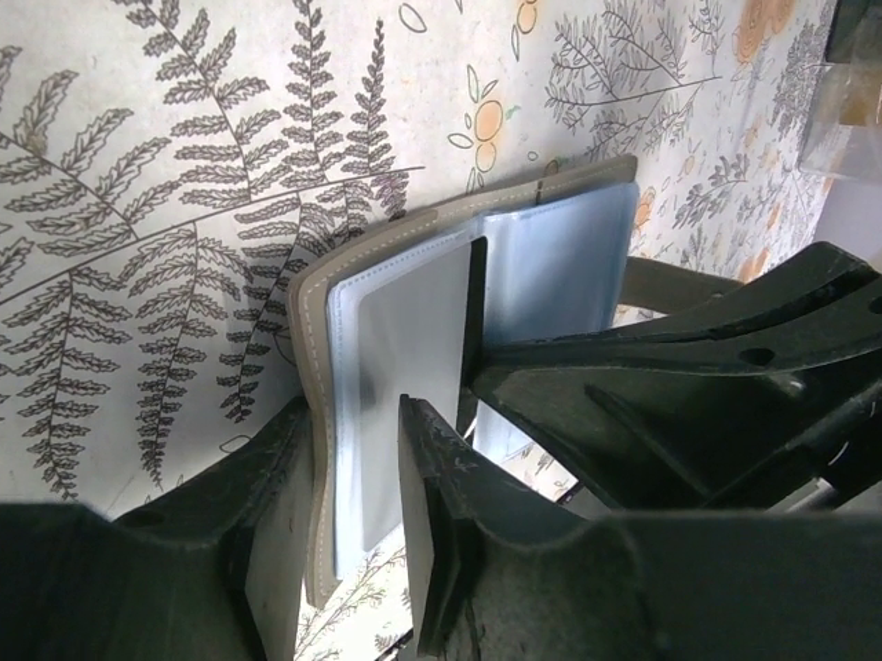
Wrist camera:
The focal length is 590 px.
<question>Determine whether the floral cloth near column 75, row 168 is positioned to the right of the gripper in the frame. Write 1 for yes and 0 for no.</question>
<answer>0</answer>
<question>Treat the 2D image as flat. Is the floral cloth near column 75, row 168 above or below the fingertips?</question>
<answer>above</answer>
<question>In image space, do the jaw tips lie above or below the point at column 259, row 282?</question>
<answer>below</answer>
